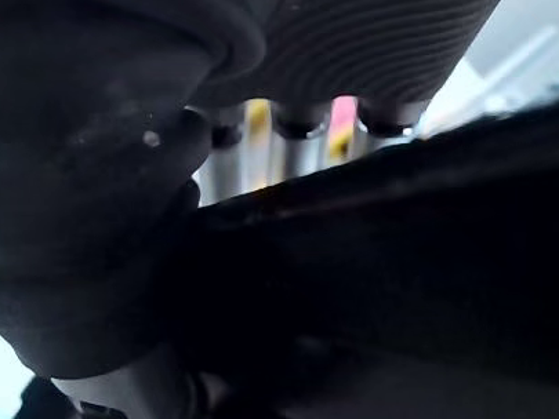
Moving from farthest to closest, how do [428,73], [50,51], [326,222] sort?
1. [428,73]
2. [326,222]
3. [50,51]

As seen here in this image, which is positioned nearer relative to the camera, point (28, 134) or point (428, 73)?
point (28, 134)

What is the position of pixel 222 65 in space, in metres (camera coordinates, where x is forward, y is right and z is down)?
(0.064, -0.009, -0.021)

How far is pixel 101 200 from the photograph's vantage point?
0.060m

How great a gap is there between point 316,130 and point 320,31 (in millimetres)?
58

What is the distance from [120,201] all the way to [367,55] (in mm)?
59

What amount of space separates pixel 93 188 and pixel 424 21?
0.064m

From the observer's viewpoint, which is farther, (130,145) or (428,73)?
(428,73)

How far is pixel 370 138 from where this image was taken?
0.134m

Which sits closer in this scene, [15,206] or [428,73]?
[15,206]

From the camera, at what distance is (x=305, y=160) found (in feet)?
0.462

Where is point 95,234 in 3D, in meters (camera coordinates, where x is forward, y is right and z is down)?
(0.063, -0.029, 0.004)

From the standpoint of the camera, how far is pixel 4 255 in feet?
0.193

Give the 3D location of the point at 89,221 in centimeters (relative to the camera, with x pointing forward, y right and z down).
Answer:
(6.1, -2.9, 0.2)

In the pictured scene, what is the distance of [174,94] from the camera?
0.061 m

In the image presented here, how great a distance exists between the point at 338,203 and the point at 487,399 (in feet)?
0.134

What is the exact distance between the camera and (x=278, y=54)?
89 millimetres

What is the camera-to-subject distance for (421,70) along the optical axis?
101 millimetres

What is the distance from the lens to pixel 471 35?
0.318 feet

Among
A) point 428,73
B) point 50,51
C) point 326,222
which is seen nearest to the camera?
point 50,51

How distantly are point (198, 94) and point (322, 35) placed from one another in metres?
0.045

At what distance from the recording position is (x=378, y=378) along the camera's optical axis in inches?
2.99
